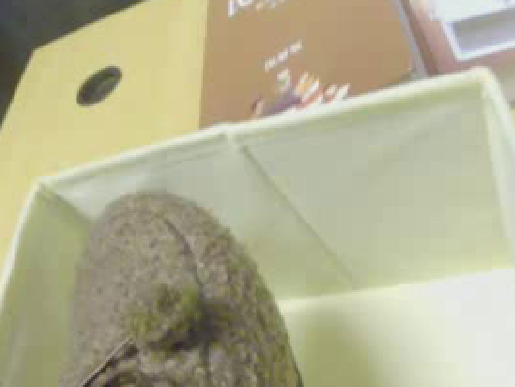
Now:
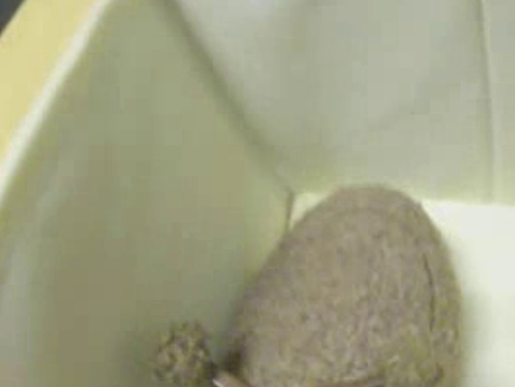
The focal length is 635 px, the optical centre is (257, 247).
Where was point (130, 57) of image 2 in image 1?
[48, 252]
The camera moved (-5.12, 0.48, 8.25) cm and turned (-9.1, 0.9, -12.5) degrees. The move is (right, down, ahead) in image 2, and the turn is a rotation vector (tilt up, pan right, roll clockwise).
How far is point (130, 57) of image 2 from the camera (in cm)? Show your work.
Same point in image 1: (48, 252)
Lens distortion: too large to triangulate
Estimated depth ≈ 17.4 cm
